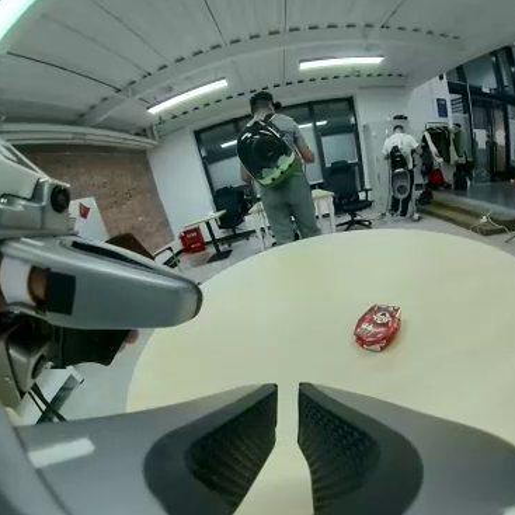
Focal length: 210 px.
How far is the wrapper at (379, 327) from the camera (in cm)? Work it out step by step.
True size: about 7.2 cm
Endpoints: (355, 327), (399, 327)
Apparent size = 399 - 355 = 44 px
Depth = focal length * true size / apparent size = 210 * 7.2 / 44 = 34.4 cm
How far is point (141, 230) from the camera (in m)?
3.631
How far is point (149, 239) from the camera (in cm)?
388.3
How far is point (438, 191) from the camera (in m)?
3.789
